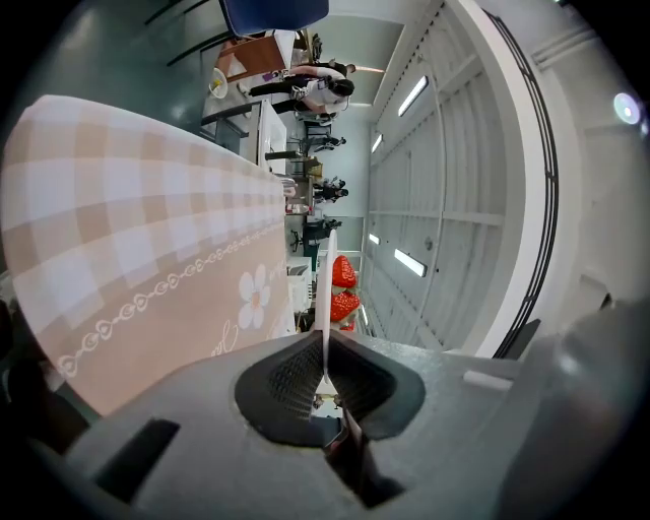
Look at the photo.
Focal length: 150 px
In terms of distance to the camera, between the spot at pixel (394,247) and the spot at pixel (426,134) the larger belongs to the spot at pixel (394,247).
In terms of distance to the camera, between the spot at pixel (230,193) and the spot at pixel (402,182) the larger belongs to the spot at pixel (402,182).
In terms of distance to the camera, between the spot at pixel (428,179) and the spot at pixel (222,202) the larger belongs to the spot at pixel (428,179).
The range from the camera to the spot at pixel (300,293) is 1.6 meters.
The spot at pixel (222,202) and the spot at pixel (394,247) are 4.2 meters apart.
